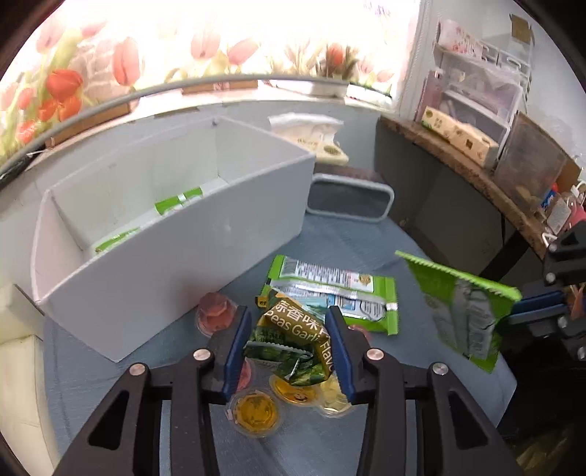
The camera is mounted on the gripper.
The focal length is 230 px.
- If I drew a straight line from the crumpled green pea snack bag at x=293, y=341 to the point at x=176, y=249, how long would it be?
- 10.9 centimeters.
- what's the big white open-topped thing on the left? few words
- a white bin
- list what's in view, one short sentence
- A white open bin, several green packets, round yellow and pink items, black gripper parts, a dark grey tabletop, and a wooden table with plastic drawers and boxes on it.
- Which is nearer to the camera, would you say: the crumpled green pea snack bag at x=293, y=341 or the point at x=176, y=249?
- The crumpled green pea snack bag.
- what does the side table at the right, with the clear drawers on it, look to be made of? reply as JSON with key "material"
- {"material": "wood"}
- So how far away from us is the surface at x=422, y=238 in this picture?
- 123.6 centimeters.
